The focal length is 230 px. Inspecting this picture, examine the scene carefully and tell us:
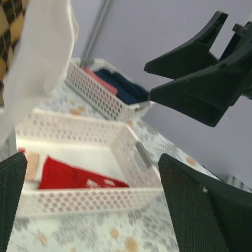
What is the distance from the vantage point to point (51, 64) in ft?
1.03

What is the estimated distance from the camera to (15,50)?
363 millimetres

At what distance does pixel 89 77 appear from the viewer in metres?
0.73

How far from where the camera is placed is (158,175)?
0.48m

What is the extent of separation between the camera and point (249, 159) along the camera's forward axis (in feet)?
2.63

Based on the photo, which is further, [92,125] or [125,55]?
[125,55]

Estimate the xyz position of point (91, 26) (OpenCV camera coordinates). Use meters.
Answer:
(-0.144, -0.406, 0.910)

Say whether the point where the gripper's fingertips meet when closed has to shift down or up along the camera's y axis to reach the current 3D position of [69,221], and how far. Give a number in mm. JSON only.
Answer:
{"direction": "down", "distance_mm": 151}

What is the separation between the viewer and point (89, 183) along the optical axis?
469 mm

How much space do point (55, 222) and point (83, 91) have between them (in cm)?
48.3

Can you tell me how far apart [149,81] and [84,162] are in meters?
0.49

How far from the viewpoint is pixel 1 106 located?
0.43 m

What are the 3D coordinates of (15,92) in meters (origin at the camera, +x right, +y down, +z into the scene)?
(-0.180, -0.055, 0.348)

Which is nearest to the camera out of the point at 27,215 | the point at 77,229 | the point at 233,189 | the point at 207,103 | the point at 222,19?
the point at 233,189

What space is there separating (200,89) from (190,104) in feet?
0.06

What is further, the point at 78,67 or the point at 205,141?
the point at 205,141

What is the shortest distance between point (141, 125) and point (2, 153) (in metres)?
0.49

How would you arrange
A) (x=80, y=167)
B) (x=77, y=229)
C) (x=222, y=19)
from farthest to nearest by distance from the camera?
(x=80, y=167) > (x=77, y=229) > (x=222, y=19)

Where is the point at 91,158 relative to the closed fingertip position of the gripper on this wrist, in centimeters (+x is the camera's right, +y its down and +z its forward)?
(-6.4, 6.0, 40.2)

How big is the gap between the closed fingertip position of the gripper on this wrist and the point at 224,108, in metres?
0.17

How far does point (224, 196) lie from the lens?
0.08 meters

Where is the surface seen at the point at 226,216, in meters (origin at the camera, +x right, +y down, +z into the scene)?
(0.033, 0.030, 0.079)

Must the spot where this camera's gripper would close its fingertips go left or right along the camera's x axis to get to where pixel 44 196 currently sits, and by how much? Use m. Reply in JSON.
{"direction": "left", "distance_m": 0.100}

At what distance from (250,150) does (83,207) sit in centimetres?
62.6

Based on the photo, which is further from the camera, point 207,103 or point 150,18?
point 150,18

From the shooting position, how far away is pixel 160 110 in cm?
90.0

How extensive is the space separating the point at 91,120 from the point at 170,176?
1.367ft
